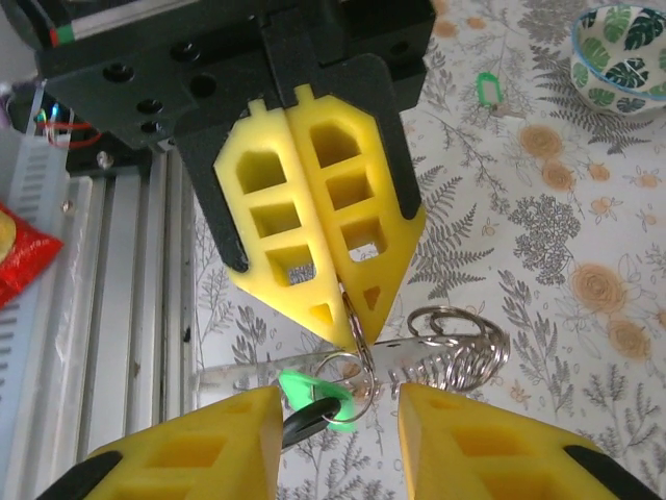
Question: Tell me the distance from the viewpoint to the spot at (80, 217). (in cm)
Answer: The estimated depth of the spot at (80, 217) from the camera is 33.4 cm.

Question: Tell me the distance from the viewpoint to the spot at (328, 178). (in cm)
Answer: The estimated depth of the spot at (328, 178) from the camera is 9.7 cm.

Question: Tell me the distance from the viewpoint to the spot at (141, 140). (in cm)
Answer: The estimated depth of the spot at (141, 140) from the camera is 12.0 cm.

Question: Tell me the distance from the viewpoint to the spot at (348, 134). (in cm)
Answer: The estimated depth of the spot at (348, 134) from the camera is 9.9 cm.

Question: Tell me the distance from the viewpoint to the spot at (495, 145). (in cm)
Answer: The estimated depth of the spot at (495, 145) from the camera is 37.6 cm.

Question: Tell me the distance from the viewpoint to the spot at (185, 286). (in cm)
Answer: The estimated depth of the spot at (185, 286) from the camera is 31.5 cm.

